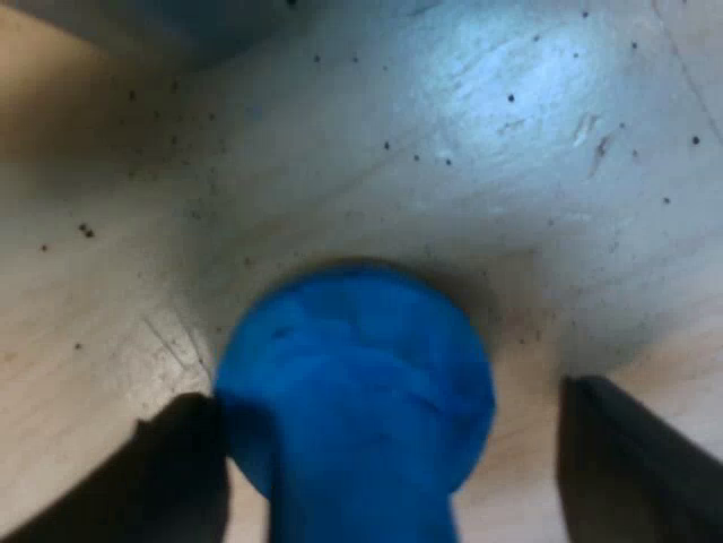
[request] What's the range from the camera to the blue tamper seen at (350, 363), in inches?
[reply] About 4.3 inches.
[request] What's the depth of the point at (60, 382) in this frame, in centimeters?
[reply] About 13.3 centimeters.
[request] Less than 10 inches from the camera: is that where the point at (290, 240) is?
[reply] Yes.
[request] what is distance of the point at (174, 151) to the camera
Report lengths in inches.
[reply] About 4.6 inches.
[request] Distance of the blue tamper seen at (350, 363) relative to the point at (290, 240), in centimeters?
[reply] About 2.7 centimeters.
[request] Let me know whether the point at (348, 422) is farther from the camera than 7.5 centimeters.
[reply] Yes.
